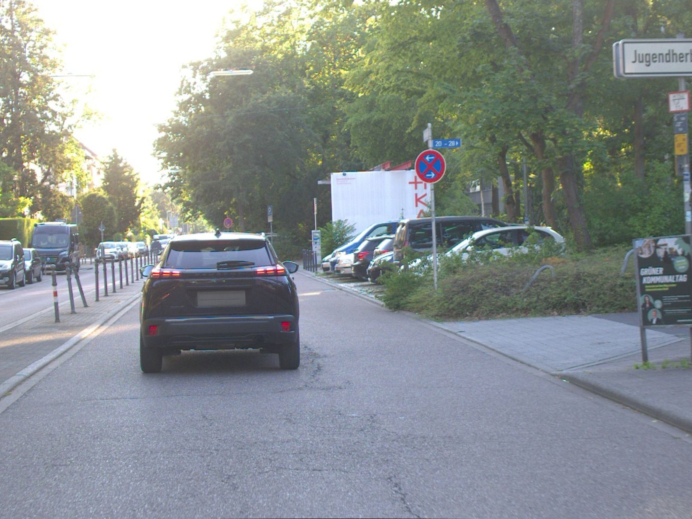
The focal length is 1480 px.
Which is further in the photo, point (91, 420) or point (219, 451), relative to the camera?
point (91, 420)

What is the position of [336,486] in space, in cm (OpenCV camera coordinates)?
(-6, 137, 898)

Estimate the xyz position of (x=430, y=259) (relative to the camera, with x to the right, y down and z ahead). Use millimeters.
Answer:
(1632, 6, 28778)

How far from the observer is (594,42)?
29.9 m

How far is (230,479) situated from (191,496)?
0.54m

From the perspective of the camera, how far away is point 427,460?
10.0 m

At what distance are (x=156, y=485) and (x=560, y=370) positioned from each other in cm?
787

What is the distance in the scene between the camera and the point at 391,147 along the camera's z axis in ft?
235

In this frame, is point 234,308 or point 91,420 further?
point 234,308

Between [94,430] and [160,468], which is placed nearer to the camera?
[160,468]

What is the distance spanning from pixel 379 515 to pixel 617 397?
550cm

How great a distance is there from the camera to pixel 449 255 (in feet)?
94.1

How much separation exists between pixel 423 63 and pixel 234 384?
30.4 metres

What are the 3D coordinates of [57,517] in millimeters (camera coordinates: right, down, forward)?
(-1571, 1394, 8063)

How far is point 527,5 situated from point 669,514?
25.3m

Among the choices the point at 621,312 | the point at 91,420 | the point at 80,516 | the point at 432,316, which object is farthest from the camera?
the point at 432,316

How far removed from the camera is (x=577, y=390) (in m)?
14.1

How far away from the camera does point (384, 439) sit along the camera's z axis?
432 inches

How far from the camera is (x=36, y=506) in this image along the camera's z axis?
842 cm

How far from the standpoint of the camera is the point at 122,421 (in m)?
12.2

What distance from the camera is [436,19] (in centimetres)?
4050

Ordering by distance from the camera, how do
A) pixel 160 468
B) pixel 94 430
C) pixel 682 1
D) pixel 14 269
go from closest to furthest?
1. pixel 160 468
2. pixel 94 430
3. pixel 682 1
4. pixel 14 269

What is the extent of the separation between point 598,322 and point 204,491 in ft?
42.8
